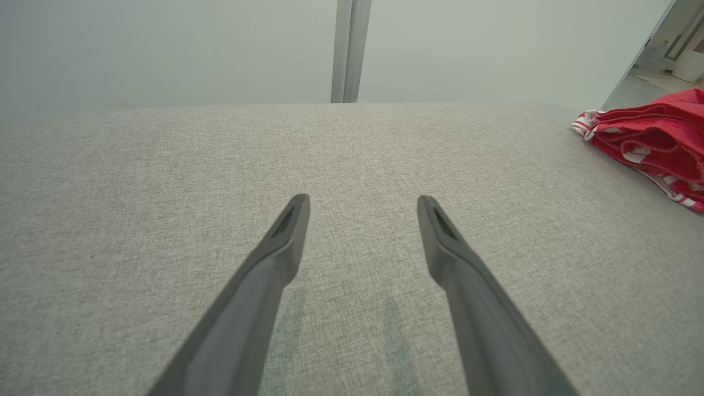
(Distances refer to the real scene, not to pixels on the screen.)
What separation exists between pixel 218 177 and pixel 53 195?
10.2cm

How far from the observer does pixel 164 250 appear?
0.144 m

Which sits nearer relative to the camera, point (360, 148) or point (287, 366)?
point (287, 366)

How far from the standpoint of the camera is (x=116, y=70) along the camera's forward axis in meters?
0.481

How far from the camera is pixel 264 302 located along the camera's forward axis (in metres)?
0.069

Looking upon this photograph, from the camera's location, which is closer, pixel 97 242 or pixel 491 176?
pixel 97 242

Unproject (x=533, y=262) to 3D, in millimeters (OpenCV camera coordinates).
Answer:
(118, 48, 171)

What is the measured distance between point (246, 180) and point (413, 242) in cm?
12.6

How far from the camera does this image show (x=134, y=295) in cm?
12.4

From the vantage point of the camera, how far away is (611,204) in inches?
9.29

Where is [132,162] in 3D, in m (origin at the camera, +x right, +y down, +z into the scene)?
(-0.167, -0.020, 0.199)

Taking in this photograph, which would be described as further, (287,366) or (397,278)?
(397,278)

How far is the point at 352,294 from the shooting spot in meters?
0.140

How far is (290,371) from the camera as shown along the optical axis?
111 millimetres

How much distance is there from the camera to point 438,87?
73.0cm

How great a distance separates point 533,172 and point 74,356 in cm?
34.2

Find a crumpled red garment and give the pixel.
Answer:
(655, 141)

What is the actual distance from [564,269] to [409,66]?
613mm
